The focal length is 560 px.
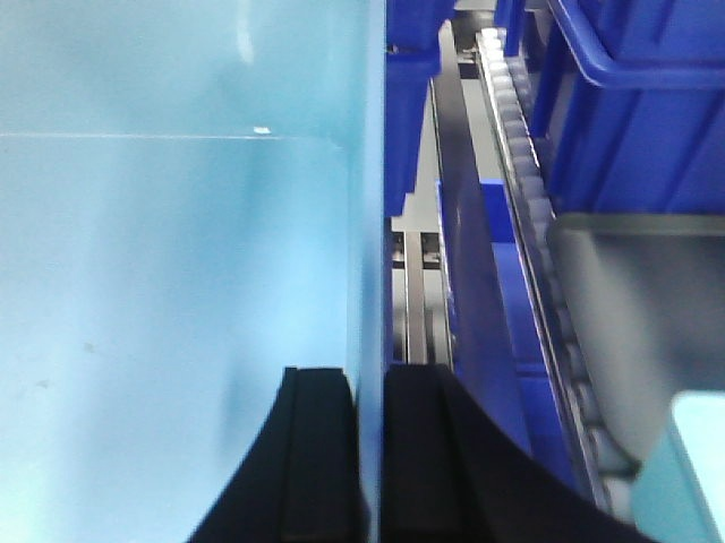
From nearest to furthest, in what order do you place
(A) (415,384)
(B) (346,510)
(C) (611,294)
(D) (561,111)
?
(B) (346,510), (A) (415,384), (C) (611,294), (D) (561,111)

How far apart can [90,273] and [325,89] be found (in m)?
0.122

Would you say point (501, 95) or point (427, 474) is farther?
point (501, 95)

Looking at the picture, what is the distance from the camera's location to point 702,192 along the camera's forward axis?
49.2 cm

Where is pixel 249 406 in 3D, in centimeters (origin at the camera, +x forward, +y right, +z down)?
(18.9, -3.8, 5.2)

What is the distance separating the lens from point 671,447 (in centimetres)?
29.9

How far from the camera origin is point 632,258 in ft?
1.572

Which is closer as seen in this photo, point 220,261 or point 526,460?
point 526,460

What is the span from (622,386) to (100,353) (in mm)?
349

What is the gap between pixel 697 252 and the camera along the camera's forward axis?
48.3 centimetres

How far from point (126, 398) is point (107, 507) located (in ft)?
0.168

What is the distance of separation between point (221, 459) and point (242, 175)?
0.108 meters

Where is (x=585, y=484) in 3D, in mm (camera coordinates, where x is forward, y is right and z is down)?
(374, 148, 154)

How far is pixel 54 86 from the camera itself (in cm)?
22.1

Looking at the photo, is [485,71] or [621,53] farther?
[485,71]

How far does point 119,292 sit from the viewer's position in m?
0.202

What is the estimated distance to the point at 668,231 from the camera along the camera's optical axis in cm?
49.7

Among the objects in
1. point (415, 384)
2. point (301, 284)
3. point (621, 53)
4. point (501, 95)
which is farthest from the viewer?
point (501, 95)

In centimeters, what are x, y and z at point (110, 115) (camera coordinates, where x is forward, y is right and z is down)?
(22.4, -10.0, -5.5)

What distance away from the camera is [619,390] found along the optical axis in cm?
39.9

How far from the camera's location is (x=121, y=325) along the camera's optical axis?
19.7cm

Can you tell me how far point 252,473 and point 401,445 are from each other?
0.075ft

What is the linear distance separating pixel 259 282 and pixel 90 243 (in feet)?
0.217
